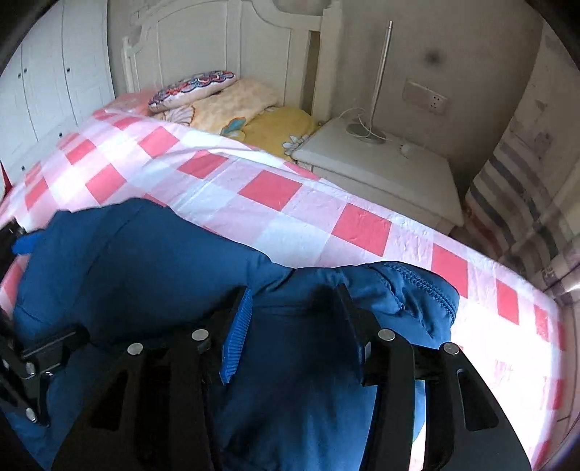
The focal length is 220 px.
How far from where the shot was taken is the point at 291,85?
0.802 meters

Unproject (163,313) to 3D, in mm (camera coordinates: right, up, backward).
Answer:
(-74, -42, -109)

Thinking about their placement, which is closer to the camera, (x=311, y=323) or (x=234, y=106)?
(x=311, y=323)

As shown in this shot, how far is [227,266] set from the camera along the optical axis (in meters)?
0.135

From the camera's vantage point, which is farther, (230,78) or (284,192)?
(230,78)

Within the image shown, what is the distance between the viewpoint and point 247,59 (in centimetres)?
76.2

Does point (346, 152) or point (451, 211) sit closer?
point (451, 211)

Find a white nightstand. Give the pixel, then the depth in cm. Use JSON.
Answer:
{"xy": [381, 163], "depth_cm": 61.8}

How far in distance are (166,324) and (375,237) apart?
0.688ft

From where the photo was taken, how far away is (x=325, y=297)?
0.435ft

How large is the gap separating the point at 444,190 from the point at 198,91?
3.020 feet

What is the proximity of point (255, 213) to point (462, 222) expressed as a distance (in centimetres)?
59.1

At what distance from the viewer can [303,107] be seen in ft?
2.826

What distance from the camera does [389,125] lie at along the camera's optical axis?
2.558ft

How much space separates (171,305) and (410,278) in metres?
0.150

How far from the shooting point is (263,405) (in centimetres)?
9.0

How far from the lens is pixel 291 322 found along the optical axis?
0.125 meters

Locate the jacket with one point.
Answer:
[152,250]

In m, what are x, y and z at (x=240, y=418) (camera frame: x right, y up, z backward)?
(-0.026, -0.090, -0.084)
